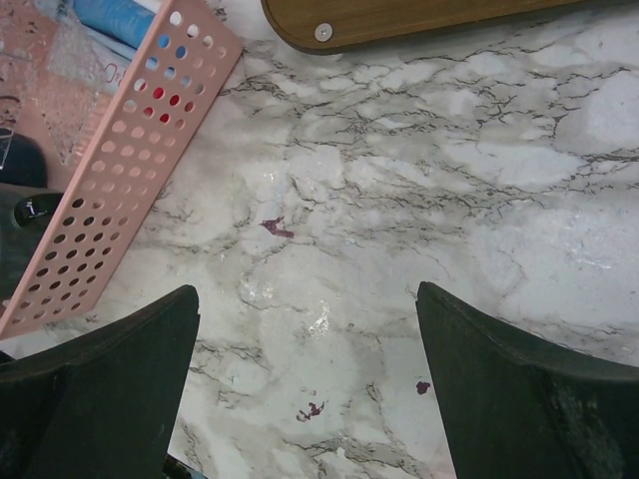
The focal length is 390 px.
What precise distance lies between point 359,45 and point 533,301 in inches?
7.42

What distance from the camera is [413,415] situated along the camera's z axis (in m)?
0.25

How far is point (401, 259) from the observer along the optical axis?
10.10 inches

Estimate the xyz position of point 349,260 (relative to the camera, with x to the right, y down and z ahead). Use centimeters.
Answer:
(1.9, 1.3, 26.8)

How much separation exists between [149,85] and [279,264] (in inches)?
5.68

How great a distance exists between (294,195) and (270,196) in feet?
0.06

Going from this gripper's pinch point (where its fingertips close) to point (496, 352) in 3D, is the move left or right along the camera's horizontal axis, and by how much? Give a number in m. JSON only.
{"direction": "right", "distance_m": 0.042}

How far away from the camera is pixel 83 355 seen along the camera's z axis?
0.271 ft

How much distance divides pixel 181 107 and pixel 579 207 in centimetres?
26.4

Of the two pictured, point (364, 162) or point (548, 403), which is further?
point (364, 162)

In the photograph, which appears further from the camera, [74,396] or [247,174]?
[247,174]

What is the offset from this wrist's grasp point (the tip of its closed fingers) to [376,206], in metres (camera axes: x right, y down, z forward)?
(0.042, -0.044, 0.113)

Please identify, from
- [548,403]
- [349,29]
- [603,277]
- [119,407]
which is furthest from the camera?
[349,29]

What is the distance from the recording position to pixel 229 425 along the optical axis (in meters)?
0.30

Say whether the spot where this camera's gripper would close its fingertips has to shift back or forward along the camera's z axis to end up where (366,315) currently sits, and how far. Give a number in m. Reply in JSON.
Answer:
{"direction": "forward", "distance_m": 0.116}

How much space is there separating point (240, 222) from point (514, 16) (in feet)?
0.74

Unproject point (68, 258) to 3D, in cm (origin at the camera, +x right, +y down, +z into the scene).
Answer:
(-18.5, 1.2, 28.2)

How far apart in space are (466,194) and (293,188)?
0.387 ft

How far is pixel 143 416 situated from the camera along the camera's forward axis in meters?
0.10

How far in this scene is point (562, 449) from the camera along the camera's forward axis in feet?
0.20

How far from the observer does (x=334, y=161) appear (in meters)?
0.27

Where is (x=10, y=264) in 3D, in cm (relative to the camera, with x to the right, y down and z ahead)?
(-21.3, 1.5, 26.4)

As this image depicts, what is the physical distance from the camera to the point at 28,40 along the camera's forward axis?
34.9 cm

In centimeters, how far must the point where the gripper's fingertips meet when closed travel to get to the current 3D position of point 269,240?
14.5

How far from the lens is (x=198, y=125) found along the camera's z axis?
0.30m

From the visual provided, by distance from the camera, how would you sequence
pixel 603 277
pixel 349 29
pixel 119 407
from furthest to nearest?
pixel 349 29 → pixel 603 277 → pixel 119 407
